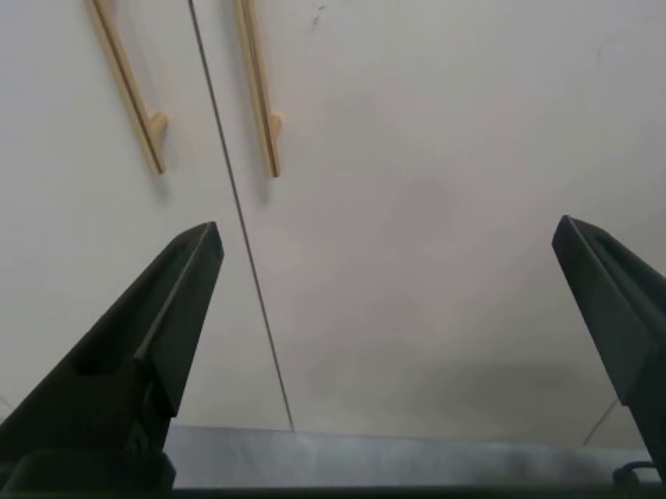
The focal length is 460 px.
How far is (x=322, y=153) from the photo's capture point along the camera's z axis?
320 mm

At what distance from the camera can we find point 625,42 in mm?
249

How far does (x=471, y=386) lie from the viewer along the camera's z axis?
52.9cm

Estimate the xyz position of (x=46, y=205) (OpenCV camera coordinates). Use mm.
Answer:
(-232, -35, 378)

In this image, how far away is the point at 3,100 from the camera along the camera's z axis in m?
0.313

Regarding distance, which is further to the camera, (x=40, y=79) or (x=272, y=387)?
(x=272, y=387)

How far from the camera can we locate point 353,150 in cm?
31.6

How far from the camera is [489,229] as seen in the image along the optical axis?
0.355 meters

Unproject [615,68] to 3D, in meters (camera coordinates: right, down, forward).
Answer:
(0.168, -0.108, 0.260)

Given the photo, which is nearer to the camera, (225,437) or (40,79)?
(40,79)

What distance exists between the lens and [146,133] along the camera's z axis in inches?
11.76

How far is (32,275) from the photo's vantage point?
0.443 meters

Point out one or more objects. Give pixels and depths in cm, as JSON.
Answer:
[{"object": "white cabinet doors", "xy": [372, 221], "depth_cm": 36.0}]

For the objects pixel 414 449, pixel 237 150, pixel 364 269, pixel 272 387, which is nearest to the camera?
pixel 237 150

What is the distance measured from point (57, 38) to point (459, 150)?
10.25 inches

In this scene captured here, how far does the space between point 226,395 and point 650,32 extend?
22.08 inches

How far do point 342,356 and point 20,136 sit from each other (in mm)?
352

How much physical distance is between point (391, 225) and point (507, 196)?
0.296ft
